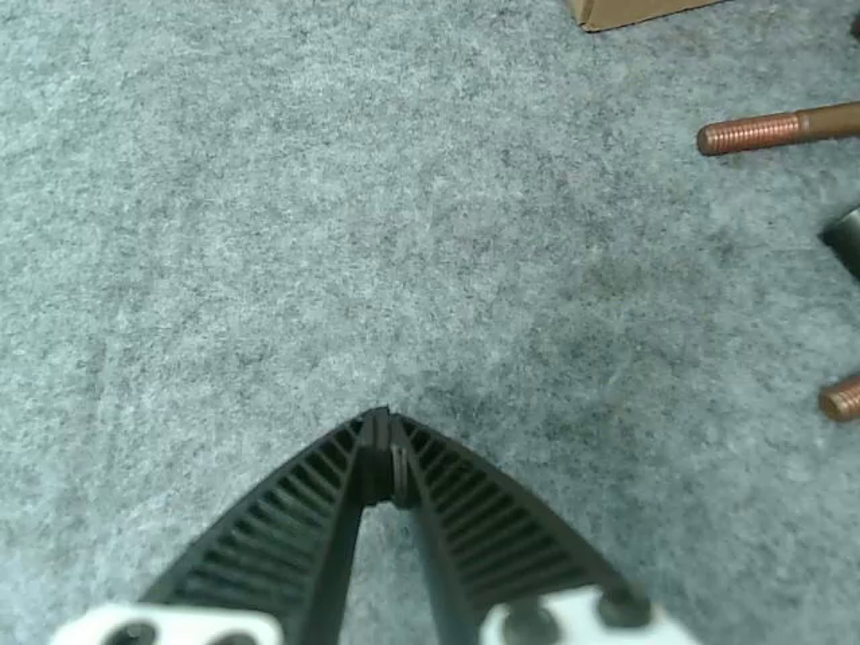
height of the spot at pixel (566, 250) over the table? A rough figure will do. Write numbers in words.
zero millimetres
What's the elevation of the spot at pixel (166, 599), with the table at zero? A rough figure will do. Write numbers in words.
seventy-six millimetres
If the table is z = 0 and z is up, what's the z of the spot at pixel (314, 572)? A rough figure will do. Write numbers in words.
seventy-one millimetres
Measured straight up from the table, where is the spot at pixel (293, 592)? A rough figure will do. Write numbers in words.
seventy-four millimetres
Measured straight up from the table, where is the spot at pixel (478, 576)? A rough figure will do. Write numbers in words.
seventy-one millimetres
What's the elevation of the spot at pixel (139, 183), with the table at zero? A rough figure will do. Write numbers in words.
zero millimetres
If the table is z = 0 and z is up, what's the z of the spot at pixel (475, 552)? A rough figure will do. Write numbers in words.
sixty-seven millimetres
